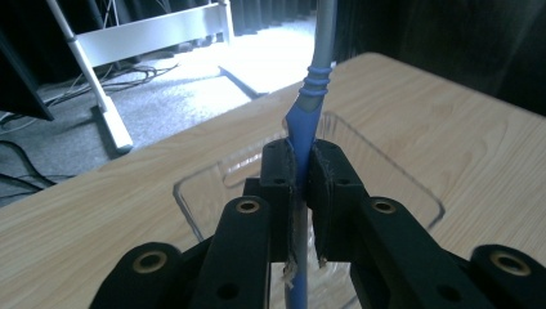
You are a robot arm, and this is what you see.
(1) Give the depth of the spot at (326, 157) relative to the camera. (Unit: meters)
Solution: 0.091
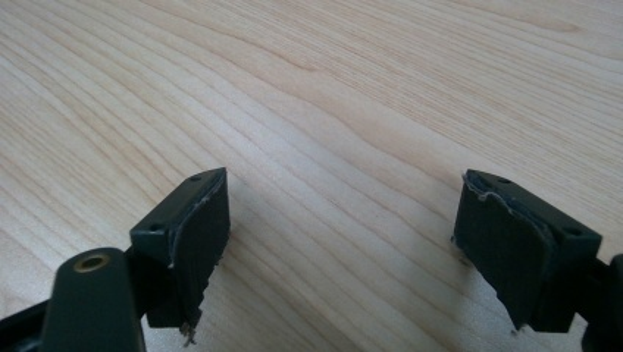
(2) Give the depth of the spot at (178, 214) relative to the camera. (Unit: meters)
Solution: 0.065
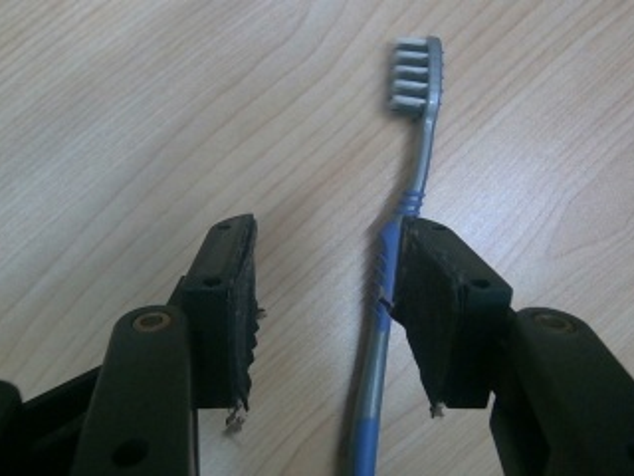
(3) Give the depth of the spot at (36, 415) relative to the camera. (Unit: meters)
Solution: 0.060
